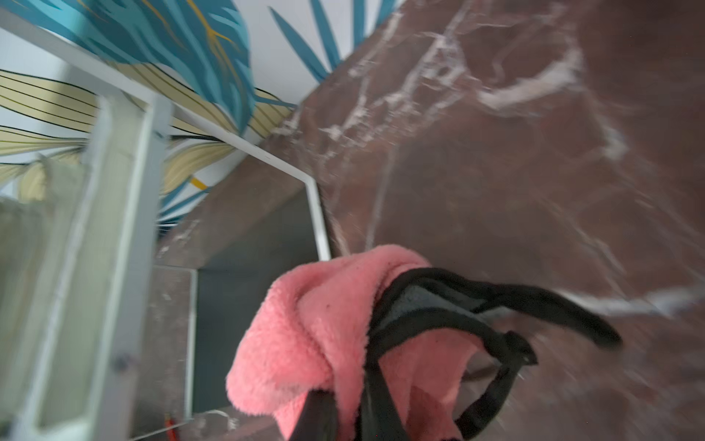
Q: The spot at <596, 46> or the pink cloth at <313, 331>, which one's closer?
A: The pink cloth at <313, 331>
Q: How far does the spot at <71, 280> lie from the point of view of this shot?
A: ~13.5 cm
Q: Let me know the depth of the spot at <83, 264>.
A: ~14.1 cm
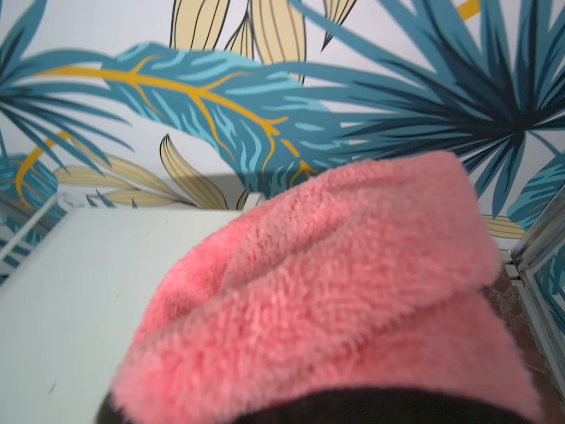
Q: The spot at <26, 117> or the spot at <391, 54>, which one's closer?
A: The spot at <391, 54>
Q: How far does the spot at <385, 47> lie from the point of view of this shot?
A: ~26.6 cm
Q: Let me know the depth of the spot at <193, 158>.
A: ~44.7 cm
